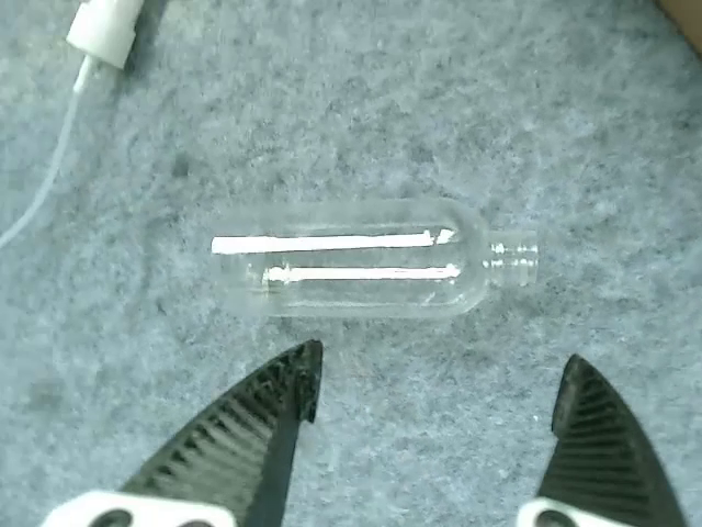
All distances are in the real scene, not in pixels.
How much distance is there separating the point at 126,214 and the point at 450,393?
16.6 cm

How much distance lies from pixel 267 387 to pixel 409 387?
0.330 ft

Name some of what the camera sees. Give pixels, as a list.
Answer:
- uncapped clear bottle (351, 276)

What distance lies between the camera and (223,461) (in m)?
0.087

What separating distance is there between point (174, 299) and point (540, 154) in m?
0.167

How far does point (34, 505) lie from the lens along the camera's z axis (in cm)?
26.2

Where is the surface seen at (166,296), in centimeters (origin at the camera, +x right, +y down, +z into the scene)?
(-9.1, 1.5, 22.8)

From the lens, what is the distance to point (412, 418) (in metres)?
0.199

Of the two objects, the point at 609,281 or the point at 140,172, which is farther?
the point at 140,172

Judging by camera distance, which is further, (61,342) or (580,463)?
(61,342)

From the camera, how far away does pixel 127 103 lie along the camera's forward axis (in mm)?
226

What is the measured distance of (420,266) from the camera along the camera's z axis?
0.635 feet

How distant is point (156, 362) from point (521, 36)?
207 mm

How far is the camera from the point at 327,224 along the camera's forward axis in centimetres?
20.3

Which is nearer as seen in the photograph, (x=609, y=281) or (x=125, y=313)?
(x=609, y=281)

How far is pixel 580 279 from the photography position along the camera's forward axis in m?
0.177

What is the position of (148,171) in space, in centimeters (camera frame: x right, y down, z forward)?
(-9.8, -4.2, 22.5)

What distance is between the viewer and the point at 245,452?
3.52 inches
